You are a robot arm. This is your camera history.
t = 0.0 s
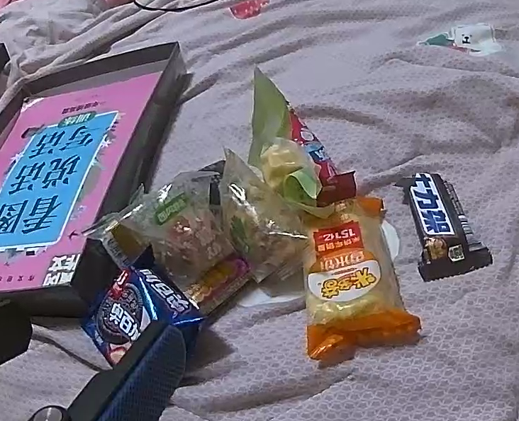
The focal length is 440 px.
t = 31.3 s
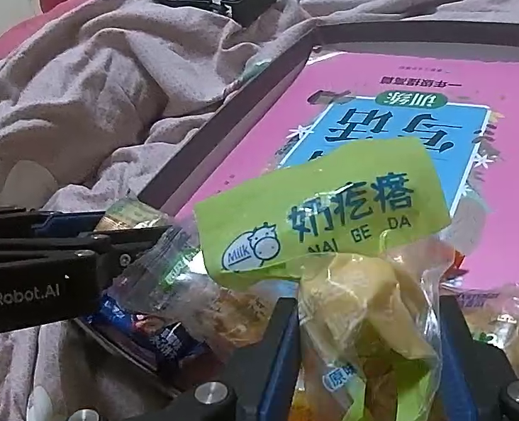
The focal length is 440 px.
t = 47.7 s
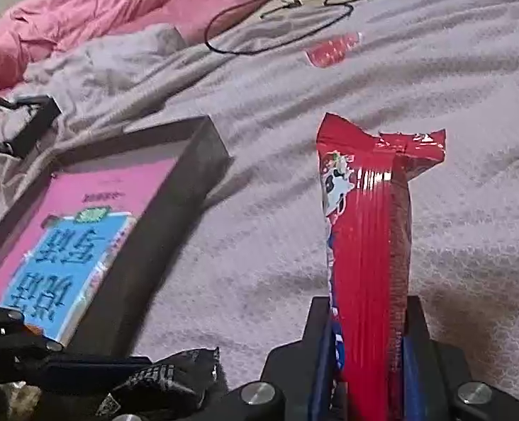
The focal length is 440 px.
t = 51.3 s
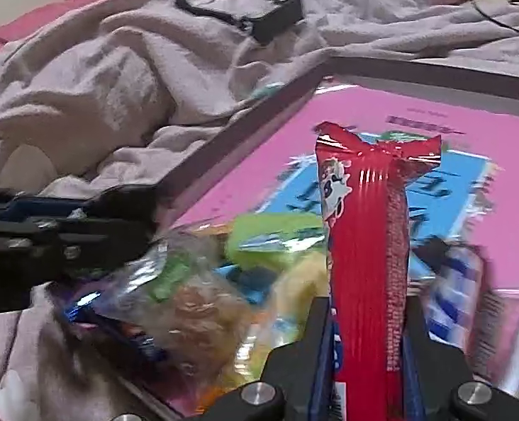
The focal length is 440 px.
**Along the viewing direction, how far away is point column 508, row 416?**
6.2 centimeters

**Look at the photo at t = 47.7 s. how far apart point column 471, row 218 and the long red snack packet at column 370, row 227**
9.0 centimeters

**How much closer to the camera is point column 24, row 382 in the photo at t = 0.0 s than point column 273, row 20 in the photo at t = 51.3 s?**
20.0 centimeters

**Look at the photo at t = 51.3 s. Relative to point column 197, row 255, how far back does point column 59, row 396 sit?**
2.5 centimeters

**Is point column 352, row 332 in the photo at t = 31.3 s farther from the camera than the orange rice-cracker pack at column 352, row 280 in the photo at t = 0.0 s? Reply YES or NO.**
NO

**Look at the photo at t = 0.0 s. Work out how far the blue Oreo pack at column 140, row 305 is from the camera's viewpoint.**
21.5 centimeters

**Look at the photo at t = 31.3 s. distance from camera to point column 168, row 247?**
16.0 centimeters

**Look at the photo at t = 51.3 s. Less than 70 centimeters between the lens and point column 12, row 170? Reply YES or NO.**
YES

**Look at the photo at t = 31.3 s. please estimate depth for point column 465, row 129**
23.2 centimeters

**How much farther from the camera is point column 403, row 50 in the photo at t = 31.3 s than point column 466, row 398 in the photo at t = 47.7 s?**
24.6 centimeters

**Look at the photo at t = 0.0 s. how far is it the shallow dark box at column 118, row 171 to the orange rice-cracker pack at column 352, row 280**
18.7 centimeters

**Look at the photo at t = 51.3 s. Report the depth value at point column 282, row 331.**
14.5 centimeters

